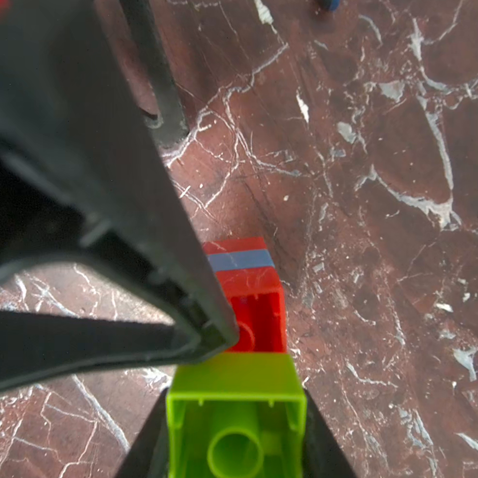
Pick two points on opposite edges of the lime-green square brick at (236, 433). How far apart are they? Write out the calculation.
True size ≈ 3.2 cm
Edge pixels: (168, 433), (303, 433)
Size in pixels = 303 - 168 = 135 px
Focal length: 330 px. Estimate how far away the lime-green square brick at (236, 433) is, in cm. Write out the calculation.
Distance = focal length * true size / size in pixels = 330 * 3.2 / 135 = 7.8 cm
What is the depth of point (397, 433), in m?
0.22
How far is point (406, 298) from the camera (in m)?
0.20
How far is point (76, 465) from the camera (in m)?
0.22
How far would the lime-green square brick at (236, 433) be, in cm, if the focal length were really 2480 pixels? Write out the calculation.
Distance = focal length * true size / size in pixels = 2480 * 3.2 / 135 = 58.8 cm
